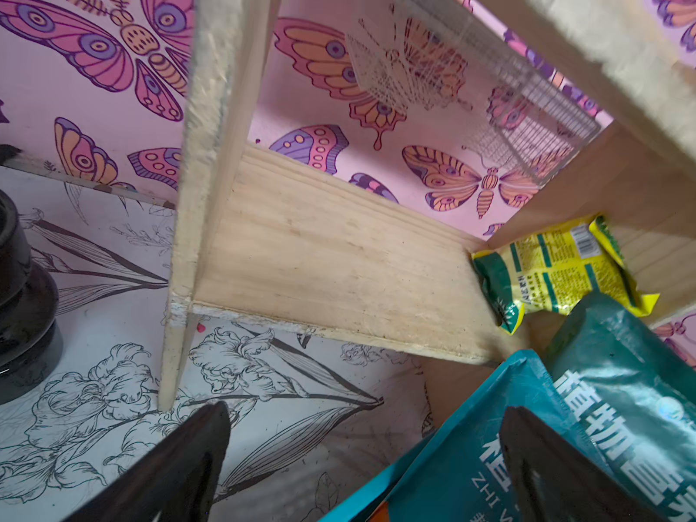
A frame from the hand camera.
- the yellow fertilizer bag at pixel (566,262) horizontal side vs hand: right
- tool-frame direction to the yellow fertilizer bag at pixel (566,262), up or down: down
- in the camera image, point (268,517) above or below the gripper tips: below
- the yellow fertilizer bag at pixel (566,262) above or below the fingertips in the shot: above
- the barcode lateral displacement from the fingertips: right 236 mm
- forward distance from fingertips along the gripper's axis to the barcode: 222 mm
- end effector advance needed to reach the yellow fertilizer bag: 216 mm
